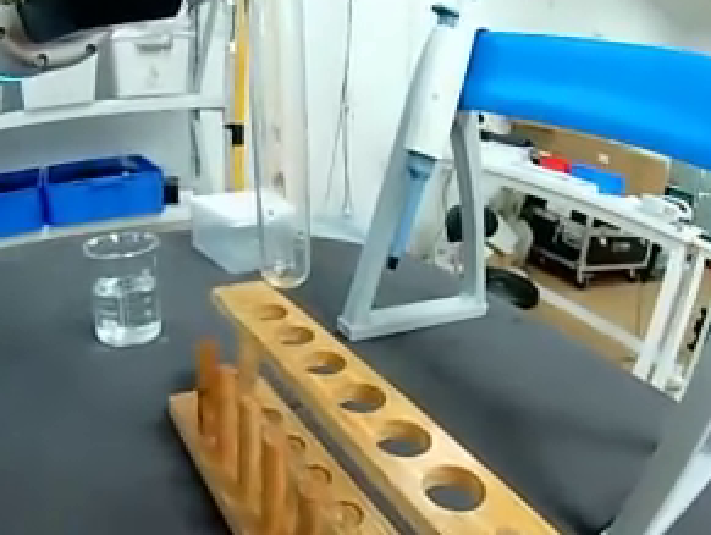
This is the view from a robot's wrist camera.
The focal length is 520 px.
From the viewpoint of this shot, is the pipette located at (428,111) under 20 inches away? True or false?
true
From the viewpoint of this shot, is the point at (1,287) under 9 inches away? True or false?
false
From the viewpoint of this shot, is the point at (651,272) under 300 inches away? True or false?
true
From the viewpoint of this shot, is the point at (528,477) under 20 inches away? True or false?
true
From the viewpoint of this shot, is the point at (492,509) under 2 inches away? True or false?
false
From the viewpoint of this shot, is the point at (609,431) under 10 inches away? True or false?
false
